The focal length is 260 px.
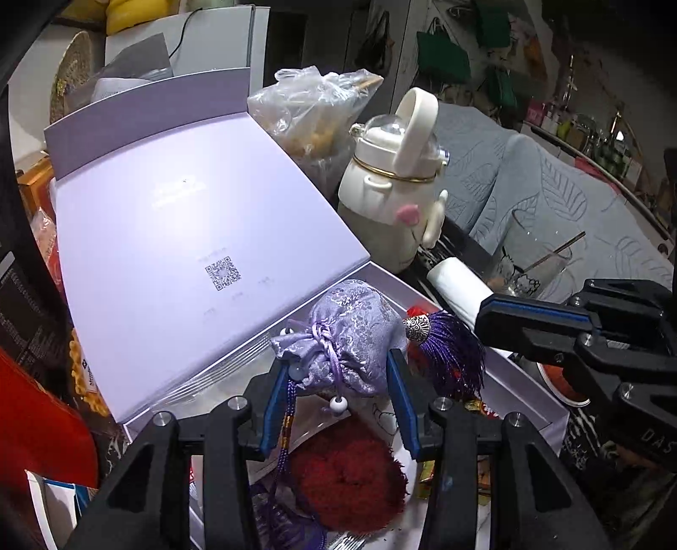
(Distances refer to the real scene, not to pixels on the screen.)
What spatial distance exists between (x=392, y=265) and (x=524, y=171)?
13.82 inches

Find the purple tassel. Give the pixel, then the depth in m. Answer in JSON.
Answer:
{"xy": [453, 360], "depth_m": 0.138}

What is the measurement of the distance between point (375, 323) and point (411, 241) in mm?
145

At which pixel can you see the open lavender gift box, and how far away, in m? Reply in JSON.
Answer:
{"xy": [546, 402], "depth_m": 0.139}

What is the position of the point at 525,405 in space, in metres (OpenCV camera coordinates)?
(0.155, 0.098, 0.155)

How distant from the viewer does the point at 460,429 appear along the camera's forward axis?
0.205 feet

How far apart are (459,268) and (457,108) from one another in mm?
660

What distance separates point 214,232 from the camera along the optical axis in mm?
165

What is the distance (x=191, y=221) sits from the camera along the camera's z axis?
16.1 cm

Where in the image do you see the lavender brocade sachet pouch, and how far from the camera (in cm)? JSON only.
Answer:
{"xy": [353, 339], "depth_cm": 10.5}

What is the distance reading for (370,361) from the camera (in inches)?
4.09

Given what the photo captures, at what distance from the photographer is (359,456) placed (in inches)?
4.53

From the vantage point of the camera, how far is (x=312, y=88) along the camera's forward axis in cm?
24.0

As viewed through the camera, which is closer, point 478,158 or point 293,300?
point 293,300

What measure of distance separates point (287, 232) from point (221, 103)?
17.5 centimetres

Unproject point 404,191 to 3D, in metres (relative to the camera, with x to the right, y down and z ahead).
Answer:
(0.058, -0.081, 0.206)

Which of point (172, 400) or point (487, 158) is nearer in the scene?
point (172, 400)

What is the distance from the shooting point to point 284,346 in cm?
10.4

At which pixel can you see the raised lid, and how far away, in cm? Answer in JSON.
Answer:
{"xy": [178, 237], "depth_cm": 15.2}

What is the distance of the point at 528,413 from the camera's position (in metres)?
0.153

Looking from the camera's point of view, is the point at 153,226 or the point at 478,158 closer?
the point at 153,226
